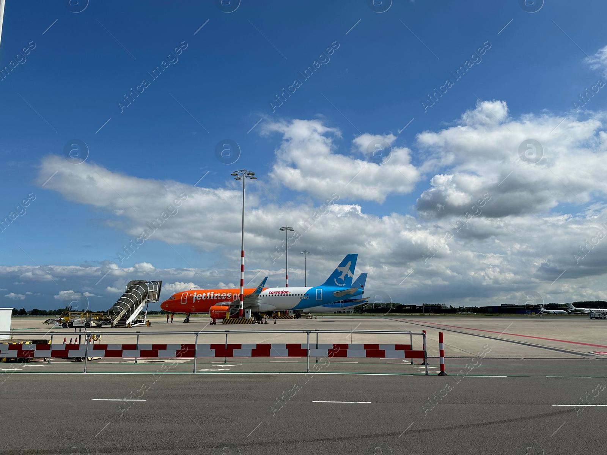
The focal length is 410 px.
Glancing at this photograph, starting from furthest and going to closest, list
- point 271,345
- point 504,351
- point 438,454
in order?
point 504,351 > point 271,345 > point 438,454

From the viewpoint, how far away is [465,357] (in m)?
16.5

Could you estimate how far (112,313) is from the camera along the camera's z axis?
1768 inches

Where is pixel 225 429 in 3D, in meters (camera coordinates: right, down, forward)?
(-1.29, 3.33, 6.74)

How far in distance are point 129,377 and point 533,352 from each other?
54.9 ft

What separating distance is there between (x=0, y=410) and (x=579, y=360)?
1868 cm

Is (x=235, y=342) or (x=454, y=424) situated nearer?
(x=454, y=424)

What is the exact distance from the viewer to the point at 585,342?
2411 centimetres

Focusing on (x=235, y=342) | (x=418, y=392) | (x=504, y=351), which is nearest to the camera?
(x=418, y=392)

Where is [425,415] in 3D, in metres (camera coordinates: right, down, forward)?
(2.26, 3.49, 7.57)

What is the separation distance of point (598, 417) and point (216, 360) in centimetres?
1289

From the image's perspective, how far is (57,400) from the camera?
8945mm

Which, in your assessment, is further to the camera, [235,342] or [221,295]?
[221,295]

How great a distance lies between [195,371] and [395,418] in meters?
7.93

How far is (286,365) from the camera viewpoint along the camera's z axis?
14547 mm

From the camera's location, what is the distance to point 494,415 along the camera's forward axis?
298 inches

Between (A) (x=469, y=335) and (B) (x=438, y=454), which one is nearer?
(B) (x=438, y=454)

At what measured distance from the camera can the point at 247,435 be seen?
636 centimetres

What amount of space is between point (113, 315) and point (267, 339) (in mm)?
27574

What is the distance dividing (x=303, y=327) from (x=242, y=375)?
3232 cm

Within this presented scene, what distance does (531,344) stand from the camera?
2253 centimetres

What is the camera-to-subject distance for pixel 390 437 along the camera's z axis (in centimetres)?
626

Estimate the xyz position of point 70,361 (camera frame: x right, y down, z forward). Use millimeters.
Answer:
(-9131, 5276, 16000)
